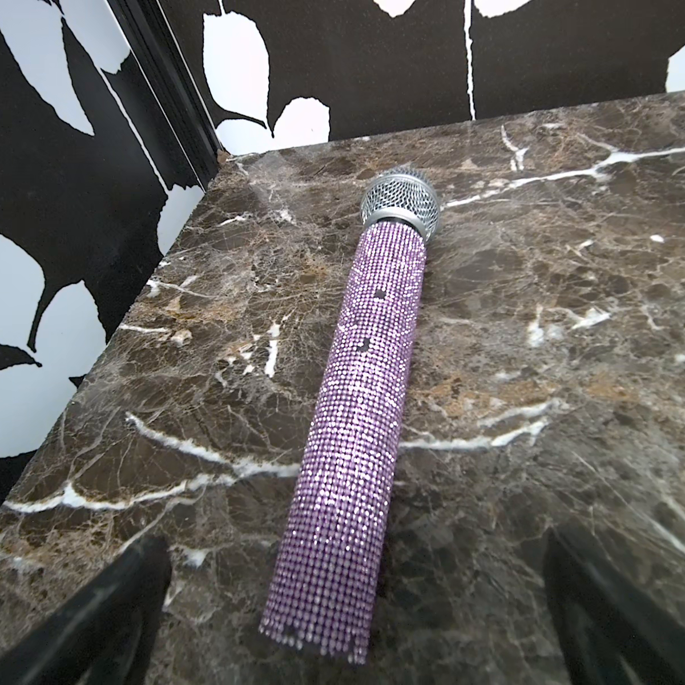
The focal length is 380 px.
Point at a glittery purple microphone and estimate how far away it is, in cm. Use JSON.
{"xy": [319, 609], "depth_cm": 11.7}
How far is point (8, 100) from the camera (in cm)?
26.3
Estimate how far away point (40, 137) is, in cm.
28.2
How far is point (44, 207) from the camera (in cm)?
28.4
